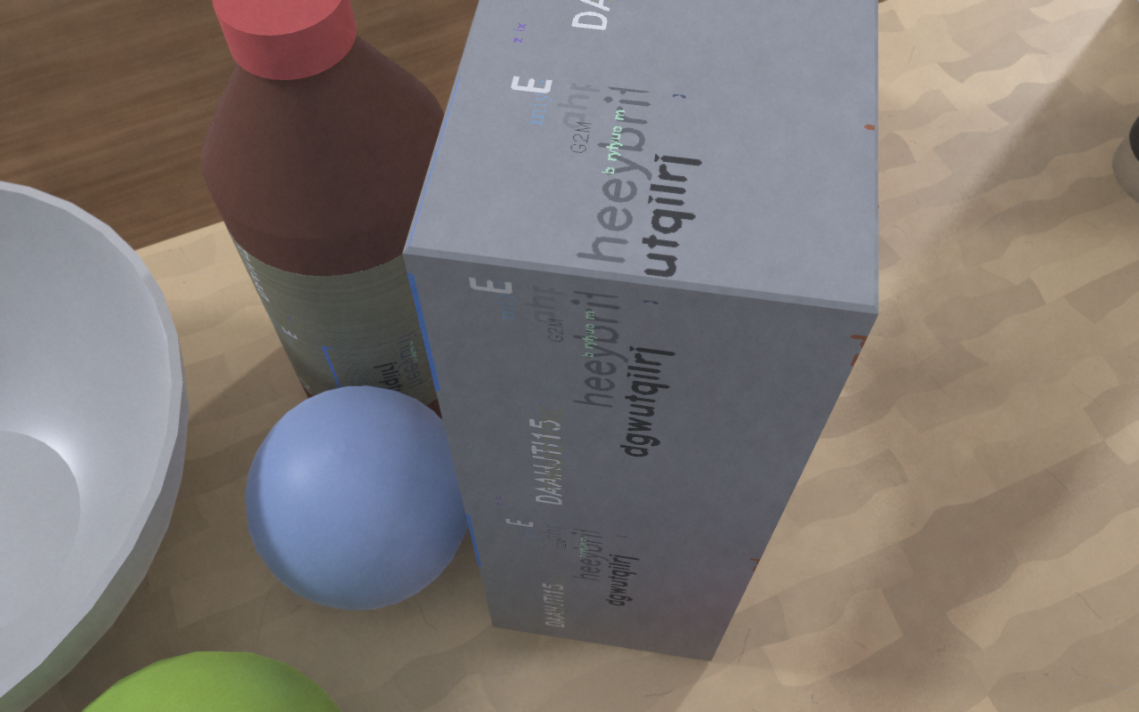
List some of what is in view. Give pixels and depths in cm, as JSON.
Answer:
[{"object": "ball", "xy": [356, 498], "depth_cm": 26.7}, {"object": "box", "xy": [644, 295], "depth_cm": 14.4}]

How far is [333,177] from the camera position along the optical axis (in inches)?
9.62

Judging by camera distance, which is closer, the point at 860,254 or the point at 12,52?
the point at 860,254

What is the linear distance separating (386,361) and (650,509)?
123 mm

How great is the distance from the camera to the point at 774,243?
0.475 feet

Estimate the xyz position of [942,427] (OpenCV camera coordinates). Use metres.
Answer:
(0.131, 0.025, 0.349)

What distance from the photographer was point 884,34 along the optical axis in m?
0.45

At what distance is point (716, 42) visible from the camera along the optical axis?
0.17 metres

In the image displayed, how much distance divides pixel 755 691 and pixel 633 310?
7.68 inches

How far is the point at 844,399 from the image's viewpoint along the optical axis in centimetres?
35.5

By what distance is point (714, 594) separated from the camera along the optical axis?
0.827 ft

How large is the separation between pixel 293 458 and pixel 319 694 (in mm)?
62

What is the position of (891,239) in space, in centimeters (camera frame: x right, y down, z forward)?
(12.7, -4.6, 39.1)

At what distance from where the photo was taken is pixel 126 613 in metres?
0.32

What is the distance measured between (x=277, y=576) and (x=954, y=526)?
216 millimetres

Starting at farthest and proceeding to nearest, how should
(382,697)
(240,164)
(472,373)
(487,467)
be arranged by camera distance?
(382,697)
(240,164)
(487,467)
(472,373)

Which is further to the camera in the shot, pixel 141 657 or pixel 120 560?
pixel 141 657

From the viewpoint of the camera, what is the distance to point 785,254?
0.472ft
